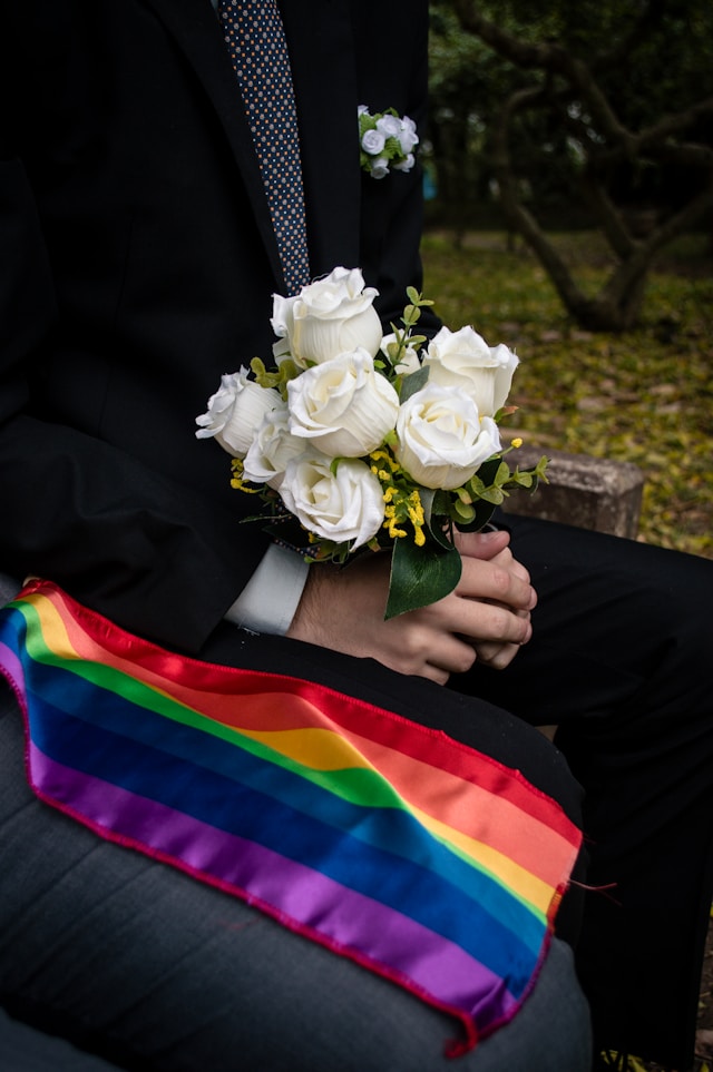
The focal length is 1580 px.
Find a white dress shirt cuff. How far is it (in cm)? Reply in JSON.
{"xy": [271, 592], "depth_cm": 113.6}
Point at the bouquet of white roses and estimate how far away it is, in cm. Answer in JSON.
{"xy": [370, 434], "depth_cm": 101.9}
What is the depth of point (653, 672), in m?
1.245
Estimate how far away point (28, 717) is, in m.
1.009
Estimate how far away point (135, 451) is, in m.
1.150
